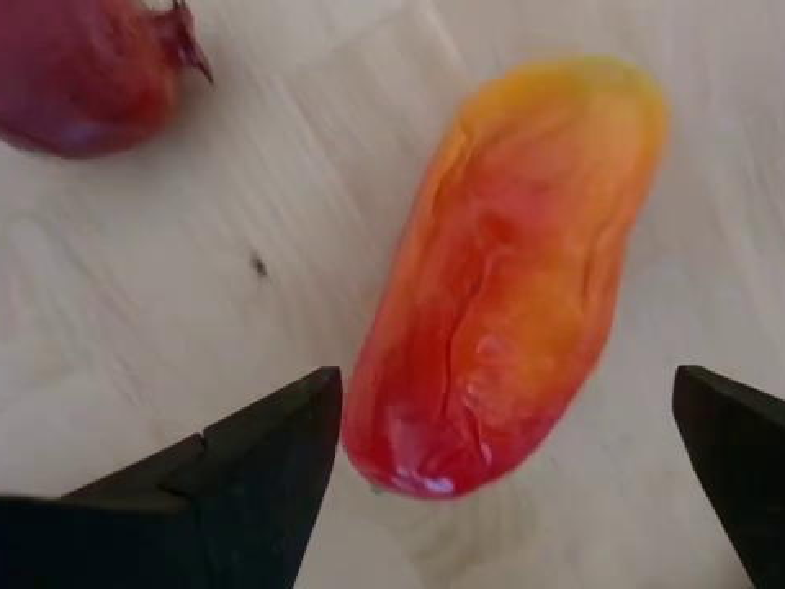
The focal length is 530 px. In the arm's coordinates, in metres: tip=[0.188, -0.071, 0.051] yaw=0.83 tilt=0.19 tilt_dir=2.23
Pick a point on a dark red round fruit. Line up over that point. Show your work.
Dark red round fruit: pixel (71, 74)
Going straight down, the gripper lands at: (496, 361)
Gap right in the picture: about -0.095 m
Gap up in the picture: about 0.065 m
Picture right, in the arm's axes = (cos(yaw), sin(yaw)) = (cos(0.83), sin(0.83)) = (0.675, 0.738)
Picture up, in the arm's axes = (-sin(yaw), cos(yaw)) = (-0.738, 0.675)
Move = gap right * picture right + gap up * picture up = -0.095 * (0.675, 0.738) + 0.065 * (-0.738, 0.675) = (-0.112, -0.026) m
Target = tip + move = (0.188, -0.071) + (-0.112, -0.026) = (0.076, -0.097) m
Distance to move = sqrt((-0.112)^2 + (-0.026)^2) = 0.115 m
Lined up before the move (within 0.02 m)? 0.115 >= 0.02, so no
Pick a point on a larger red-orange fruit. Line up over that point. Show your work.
Larger red-orange fruit: pixel (501, 278)
Going straight down, the gripper lands at: (496, 361)
Gap right in the picture: about 0.001 m
Gap up in the picture: about 0.020 m
Picture right, in the arm's axes = (cos(yaw), sin(yaw)) = (cos(0.83), sin(0.83)) = (0.675, 0.738)
Picture up, in the arm's axes = (-sin(yaw), cos(yaw)) = (-0.738, 0.675)
Move = gap right * picture right + gap up * picture up = 0.001 * (0.675, 0.738) + 0.020 * (-0.738, 0.675) = (-0.014, 0.014) m
Target = tip + move = (0.188, -0.071) + (-0.014, 0.014) = (0.174, -0.057) m
Distance to move = sqrt((-0.014)^2 + 0.014^2) = 0.01980 m
Lined up before the move (within 0.02 m)? 0.01980 < 0.02, so yes
